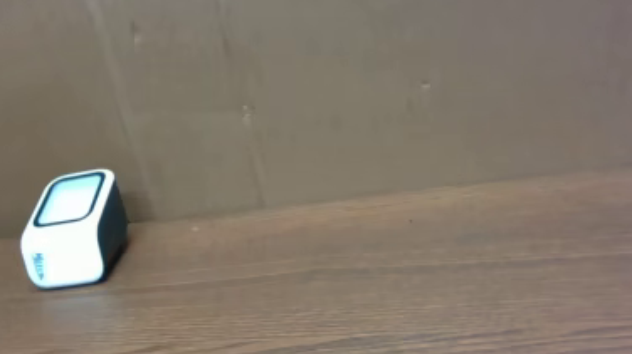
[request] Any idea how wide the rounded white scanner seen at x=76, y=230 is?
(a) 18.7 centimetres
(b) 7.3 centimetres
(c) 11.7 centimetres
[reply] (c)
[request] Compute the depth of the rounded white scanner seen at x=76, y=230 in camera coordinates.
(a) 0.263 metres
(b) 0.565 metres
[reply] (b)
